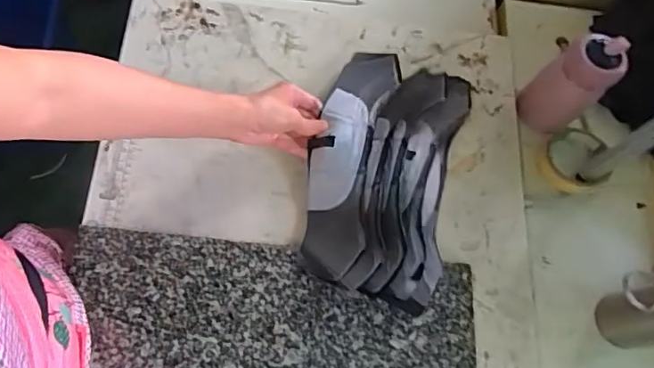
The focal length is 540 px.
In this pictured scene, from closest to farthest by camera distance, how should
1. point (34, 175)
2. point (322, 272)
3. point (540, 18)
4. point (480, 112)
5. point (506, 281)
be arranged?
point (322, 272) < point (506, 281) < point (480, 112) < point (540, 18) < point (34, 175)

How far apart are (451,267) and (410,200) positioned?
0.092 metres

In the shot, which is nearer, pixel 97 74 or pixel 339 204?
pixel 97 74

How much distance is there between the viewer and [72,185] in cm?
141.7

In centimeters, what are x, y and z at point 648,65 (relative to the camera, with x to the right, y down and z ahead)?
(42.6, -15.9, 76.9)

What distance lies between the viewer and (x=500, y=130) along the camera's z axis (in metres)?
0.747

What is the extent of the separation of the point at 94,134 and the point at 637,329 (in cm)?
61.7

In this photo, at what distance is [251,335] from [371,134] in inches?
10.39

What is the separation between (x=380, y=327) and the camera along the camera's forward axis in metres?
0.605

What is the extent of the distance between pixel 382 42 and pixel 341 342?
1.329ft

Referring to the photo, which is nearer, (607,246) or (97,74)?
(97,74)

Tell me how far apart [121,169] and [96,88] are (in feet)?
0.643

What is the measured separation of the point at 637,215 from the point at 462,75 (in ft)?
0.955

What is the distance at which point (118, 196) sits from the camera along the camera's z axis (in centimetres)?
61.9

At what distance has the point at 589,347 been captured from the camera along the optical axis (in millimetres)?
691

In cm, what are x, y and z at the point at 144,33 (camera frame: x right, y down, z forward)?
(-24.5, -20.2, 70.5)

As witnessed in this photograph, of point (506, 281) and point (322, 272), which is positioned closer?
point (322, 272)

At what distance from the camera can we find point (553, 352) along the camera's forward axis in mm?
688

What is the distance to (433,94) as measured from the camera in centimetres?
67.4

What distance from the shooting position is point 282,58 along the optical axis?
732mm

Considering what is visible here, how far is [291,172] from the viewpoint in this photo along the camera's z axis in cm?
66.3

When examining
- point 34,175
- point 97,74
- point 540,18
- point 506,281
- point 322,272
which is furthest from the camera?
point 34,175

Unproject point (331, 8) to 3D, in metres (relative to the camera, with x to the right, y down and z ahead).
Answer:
(0.006, -0.263, 0.813)
